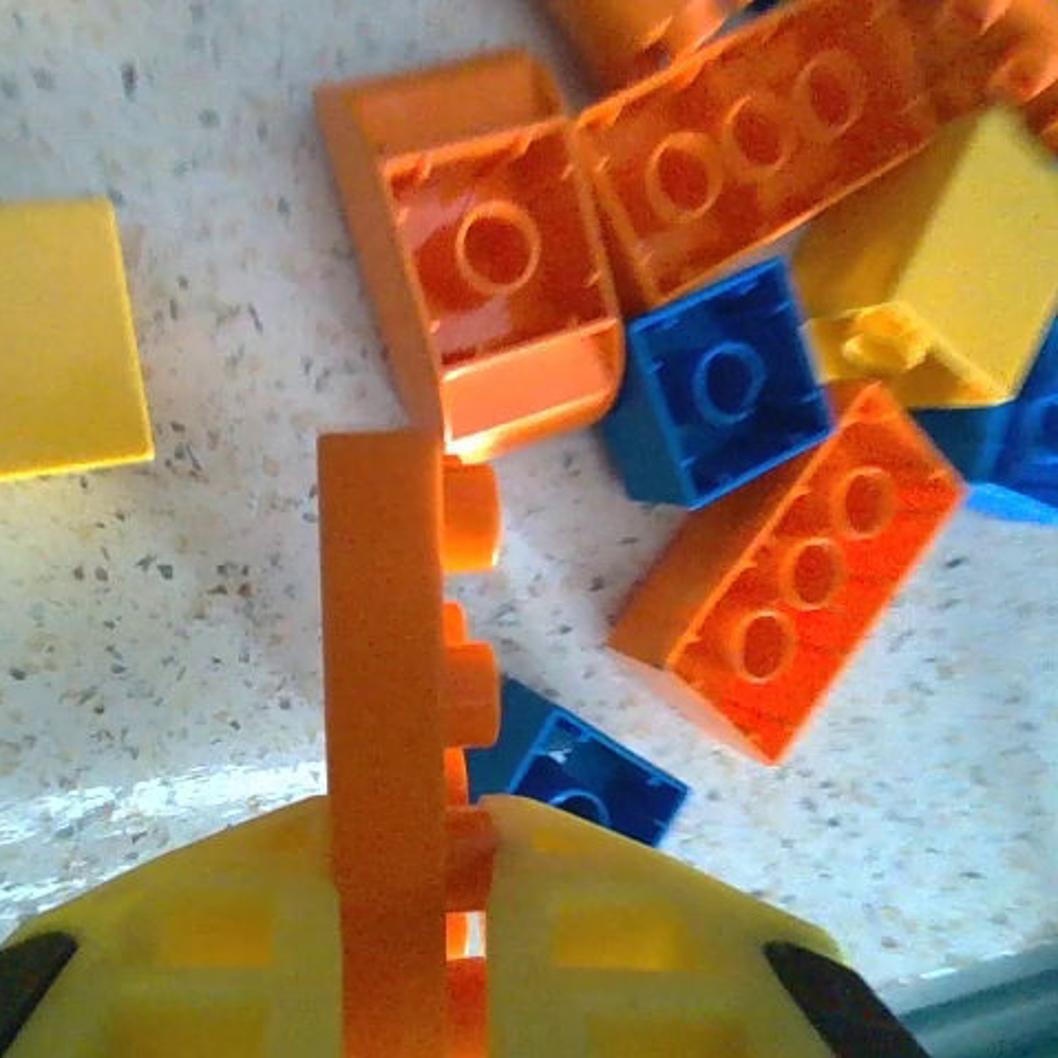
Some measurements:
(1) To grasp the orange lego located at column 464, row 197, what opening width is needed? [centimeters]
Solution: approx. 3.6 cm
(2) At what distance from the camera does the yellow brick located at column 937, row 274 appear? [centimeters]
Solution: approx. 14.0 cm
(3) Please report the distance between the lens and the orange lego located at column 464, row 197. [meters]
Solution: approx. 0.127 m
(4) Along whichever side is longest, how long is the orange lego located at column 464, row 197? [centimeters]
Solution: approx. 5.7 cm
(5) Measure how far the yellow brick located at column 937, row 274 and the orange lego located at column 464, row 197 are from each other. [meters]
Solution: approx. 0.080 m
